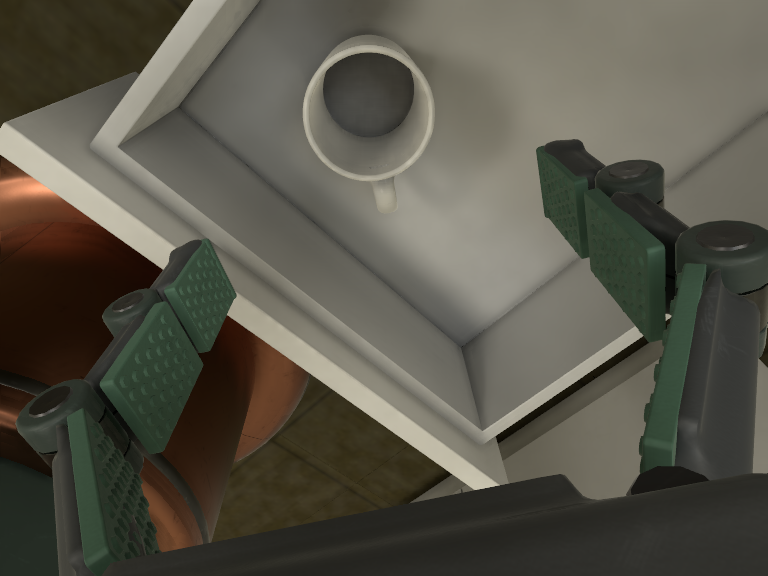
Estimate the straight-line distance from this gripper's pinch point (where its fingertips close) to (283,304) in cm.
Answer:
19.4

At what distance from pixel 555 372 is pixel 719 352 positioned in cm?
34.1

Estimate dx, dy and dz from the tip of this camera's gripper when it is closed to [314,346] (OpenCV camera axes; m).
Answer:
(-0.043, 0.054, 0.176)

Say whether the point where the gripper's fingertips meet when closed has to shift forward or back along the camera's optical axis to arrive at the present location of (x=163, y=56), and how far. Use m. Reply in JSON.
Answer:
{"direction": "forward", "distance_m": 0.111}

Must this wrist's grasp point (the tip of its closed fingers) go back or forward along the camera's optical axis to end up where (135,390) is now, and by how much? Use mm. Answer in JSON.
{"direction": "back", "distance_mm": 47}

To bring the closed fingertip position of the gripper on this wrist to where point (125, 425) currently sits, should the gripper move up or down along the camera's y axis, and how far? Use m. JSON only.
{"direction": "down", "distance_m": 0.050}

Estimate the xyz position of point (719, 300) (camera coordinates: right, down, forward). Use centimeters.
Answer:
(5.7, 0.2, 8.9)

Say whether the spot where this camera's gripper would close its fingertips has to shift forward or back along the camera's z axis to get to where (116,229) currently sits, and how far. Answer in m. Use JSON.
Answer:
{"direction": "forward", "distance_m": 0.127}

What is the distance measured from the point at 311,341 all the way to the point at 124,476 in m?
0.24

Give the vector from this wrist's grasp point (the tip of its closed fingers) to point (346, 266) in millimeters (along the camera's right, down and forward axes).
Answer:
(-29, -3, 273)

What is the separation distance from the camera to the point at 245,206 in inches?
14.82

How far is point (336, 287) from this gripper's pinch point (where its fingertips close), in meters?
0.23

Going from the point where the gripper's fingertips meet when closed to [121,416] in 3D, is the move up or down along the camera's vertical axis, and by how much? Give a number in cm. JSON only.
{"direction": "down", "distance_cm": 4.7}

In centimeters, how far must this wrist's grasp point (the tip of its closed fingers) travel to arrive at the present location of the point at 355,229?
29.1

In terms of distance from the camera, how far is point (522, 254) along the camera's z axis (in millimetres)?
474

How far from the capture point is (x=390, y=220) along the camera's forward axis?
45.4cm

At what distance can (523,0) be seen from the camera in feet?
1.22

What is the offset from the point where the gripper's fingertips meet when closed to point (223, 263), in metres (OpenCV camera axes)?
(-0.098, 0.000, 0.160)

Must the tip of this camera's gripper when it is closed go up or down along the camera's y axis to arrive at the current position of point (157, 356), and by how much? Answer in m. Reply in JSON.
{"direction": "down", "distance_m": 0.033}

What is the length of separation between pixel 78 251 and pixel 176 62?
1.033 feet
